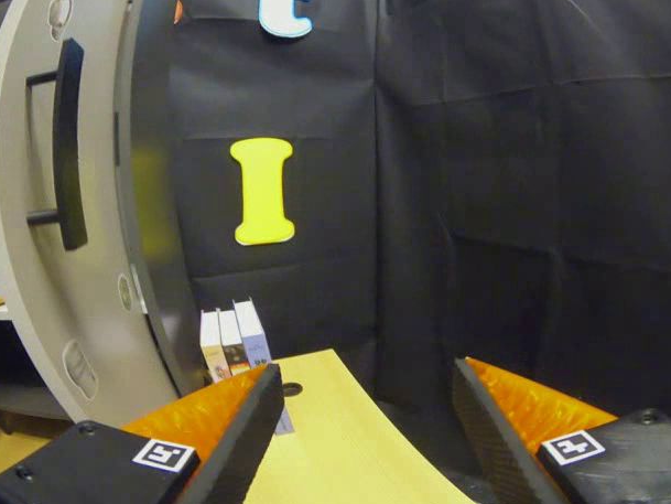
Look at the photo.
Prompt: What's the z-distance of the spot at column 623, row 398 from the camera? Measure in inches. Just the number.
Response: 18.4

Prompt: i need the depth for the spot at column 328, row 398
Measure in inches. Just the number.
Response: 26.6

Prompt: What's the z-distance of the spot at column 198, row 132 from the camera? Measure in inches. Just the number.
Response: 29.6

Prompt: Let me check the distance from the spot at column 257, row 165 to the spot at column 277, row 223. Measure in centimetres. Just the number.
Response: 17.7

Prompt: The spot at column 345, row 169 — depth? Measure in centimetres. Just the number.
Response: 98.8

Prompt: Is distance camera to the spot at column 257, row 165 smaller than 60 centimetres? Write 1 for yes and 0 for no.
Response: 0

